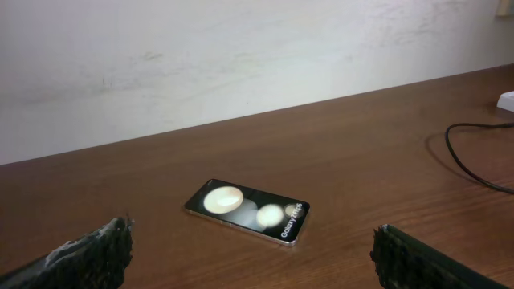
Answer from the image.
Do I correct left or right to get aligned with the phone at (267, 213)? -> Right.
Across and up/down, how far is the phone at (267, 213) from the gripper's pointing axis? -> 13 mm right and 156 mm down.
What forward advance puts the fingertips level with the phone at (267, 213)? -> Approx. 193 mm.
